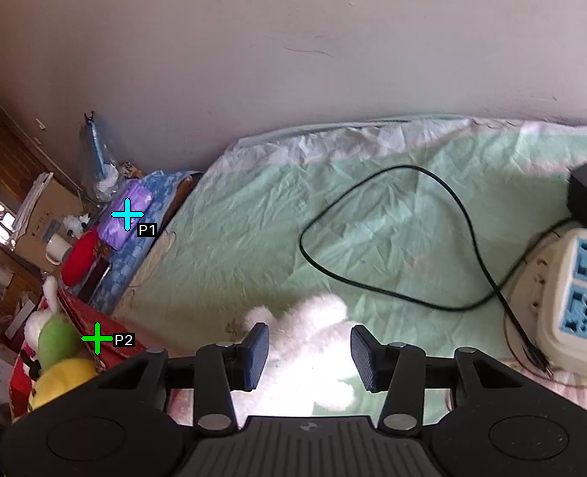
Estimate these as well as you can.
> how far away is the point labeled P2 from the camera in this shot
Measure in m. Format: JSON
{"estimate_m": 0.221}
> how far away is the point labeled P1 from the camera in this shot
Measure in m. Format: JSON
{"estimate_m": 0.653}
